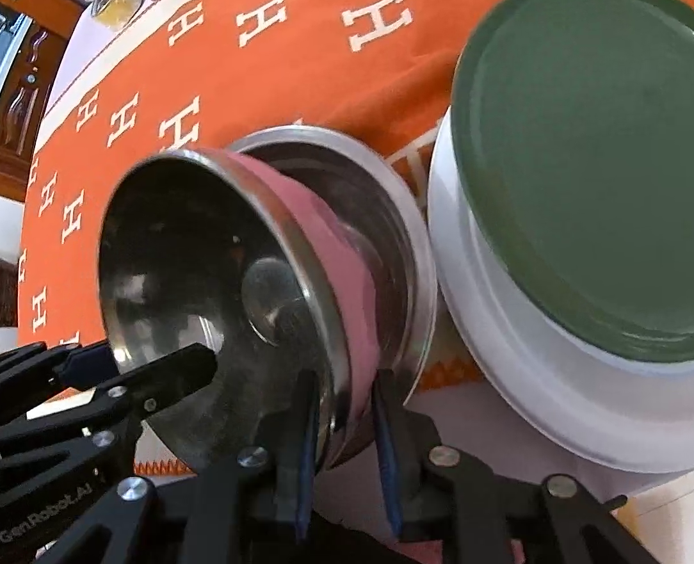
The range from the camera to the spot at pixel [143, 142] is 0.29 meters.
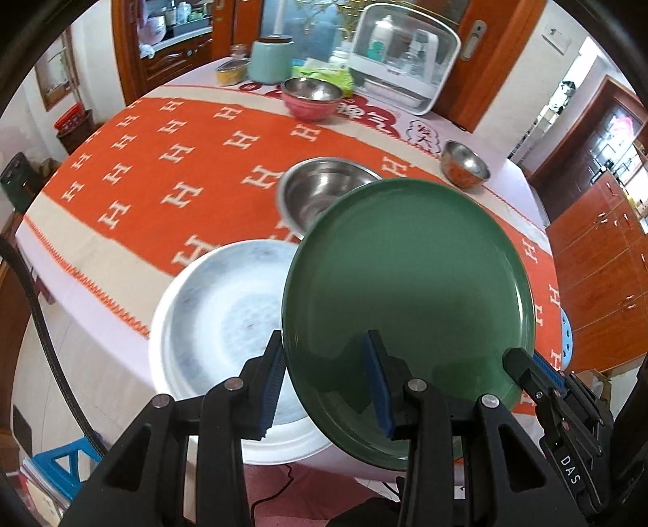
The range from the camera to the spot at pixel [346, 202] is 0.13 meters.
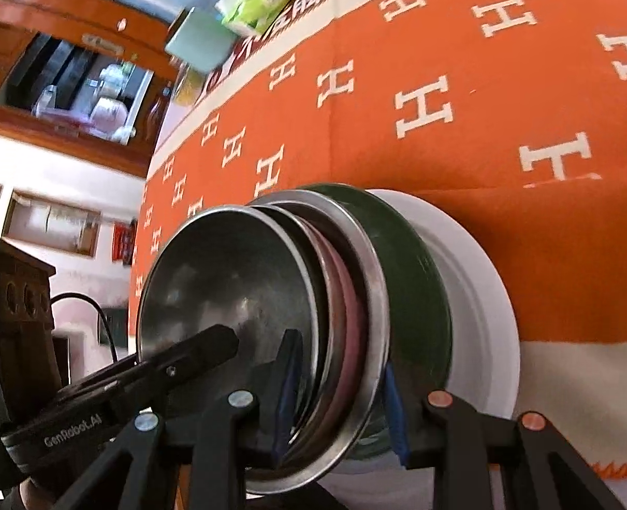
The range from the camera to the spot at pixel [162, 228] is 0.53 meters.
